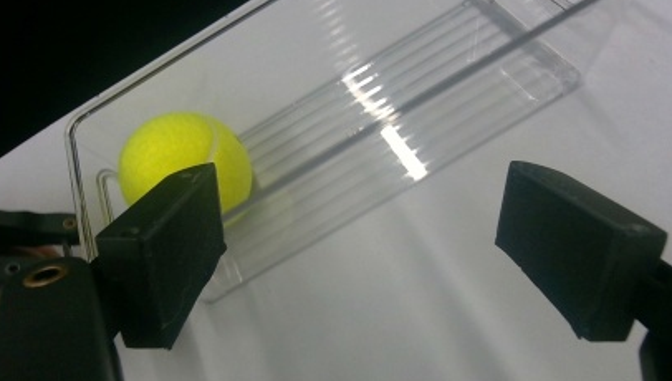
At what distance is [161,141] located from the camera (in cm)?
17.1

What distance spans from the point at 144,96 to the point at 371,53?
145 mm

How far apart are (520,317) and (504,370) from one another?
2.5cm

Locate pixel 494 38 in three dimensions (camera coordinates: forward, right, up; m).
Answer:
(0.227, 0.100, 0.096)

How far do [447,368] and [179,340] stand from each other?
0.477ft

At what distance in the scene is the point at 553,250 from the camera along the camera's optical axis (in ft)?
0.259

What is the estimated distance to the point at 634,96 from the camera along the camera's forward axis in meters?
0.192

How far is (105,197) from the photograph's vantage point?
176 mm

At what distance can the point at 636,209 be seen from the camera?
17.1 centimetres

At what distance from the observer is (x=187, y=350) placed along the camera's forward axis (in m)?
0.200

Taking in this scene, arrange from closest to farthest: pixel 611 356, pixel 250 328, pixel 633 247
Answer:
1. pixel 633 247
2. pixel 611 356
3. pixel 250 328

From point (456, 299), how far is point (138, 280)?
15.1 centimetres

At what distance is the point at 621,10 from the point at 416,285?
20.5cm

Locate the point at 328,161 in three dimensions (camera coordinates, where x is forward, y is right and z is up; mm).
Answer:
(220, -4, 18)

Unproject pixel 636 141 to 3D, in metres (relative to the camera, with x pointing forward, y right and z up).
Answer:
(0.183, 0.154, 0.025)

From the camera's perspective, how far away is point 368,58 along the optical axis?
0.806ft

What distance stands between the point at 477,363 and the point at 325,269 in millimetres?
86

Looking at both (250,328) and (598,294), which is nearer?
(598,294)

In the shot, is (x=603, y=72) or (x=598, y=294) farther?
(x=603, y=72)

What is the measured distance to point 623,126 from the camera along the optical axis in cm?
18.8

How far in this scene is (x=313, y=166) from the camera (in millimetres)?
222

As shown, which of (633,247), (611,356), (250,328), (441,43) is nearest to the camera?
(633,247)
